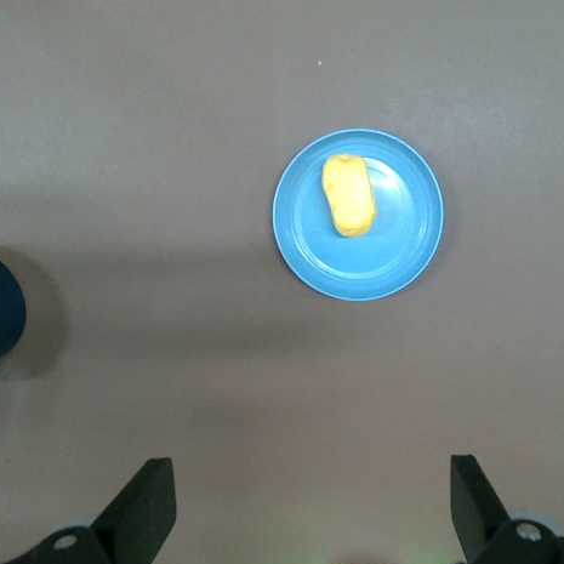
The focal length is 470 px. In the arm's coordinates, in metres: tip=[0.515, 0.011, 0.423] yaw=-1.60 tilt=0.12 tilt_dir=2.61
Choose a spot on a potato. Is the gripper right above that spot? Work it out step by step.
Potato: at (349, 195)
Where the gripper would land: (351, 266)
Gap right in the image: about 0.000 m
Gap up in the image: about 0.086 m
Image right, in the arm's axes = (cos(yaw), sin(yaw)) = (cos(-1.60), sin(-1.60)) = (-0.029, -1.000)
Image up, in the arm's axes = (-sin(yaw), cos(yaw)) = (1.000, -0.029)
Move = gap right * image right + gap up * image up = 0.000 * (-0.029, -1.000) + 0.086 * (1.000, -0.029) = (0.086, -0.002) m
Target = tip + move = (0.515, 0.011) + (0.086, -0.002) = (0.601, 0.009) m
Distance to move = sqrt(0.086^2 + (-0.002)^2) = 0.086 m
Lined up (within 0.02 m)? 0.086 >= 0.02, so no
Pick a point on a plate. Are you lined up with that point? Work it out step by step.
Plate: at (408, 249)
Where the gripper would land: (351, 266)
Gap right in the image: about 0.068 m
Gap up in the image: about 0.022 m
Image right, in the arm's axes = (cos(yaw), sin(yaw)) = (cos(-1.60), sin(-1.60)) = (-0.029, -1.000)
Image up, in the arm's axes = (-sin(yaw), cos(yaw)) = (1.000, -0.029)
Move = gap right * image right + gap up * image up = 0.068 * (-0.029, -1.000) + 0.022 * (1.000, -0.029) = (0.020, -0.069) m
Target = tip + move = (0.515, 0.011) + (0.020, -0.069) = (0.535, -0.058) m
Distance to move = sqrt(0.020^2 + (-0.069)^2) = 0.072 m
Lined up (within 0.02 m)? 0.072 >= 0.02, so no
